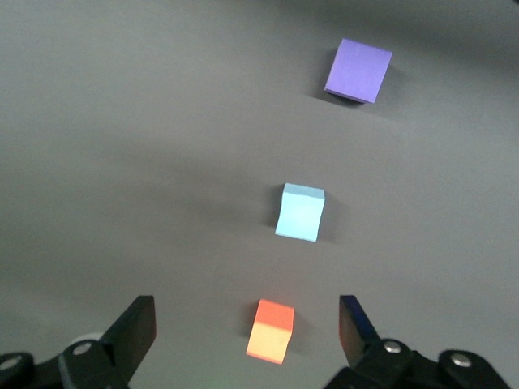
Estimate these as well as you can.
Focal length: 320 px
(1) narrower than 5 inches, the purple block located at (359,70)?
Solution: yes
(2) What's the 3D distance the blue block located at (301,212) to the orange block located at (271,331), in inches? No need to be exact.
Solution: roughly 8 inches
